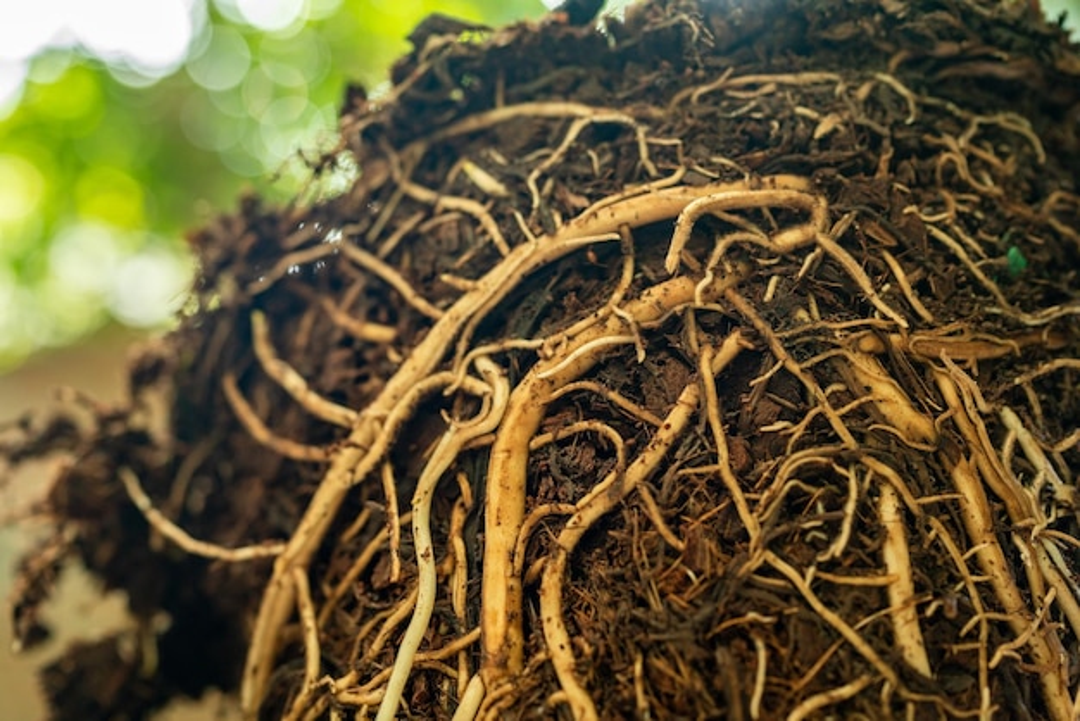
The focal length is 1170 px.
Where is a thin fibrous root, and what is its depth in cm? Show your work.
Position in the image: (421, 366)
Edges: (240, 702), (758, 180)
Span in pixels = √((758 - 240)² + (702 - 180)²) = 735 px
Physical span ≈ 13.0 cm
Depth = focal length · physical span / span in pixels = 1170 · 13.0 / 735 = 20.7 cm
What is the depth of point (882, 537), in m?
0.179
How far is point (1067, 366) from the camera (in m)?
0.196
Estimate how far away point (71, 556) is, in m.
0.243
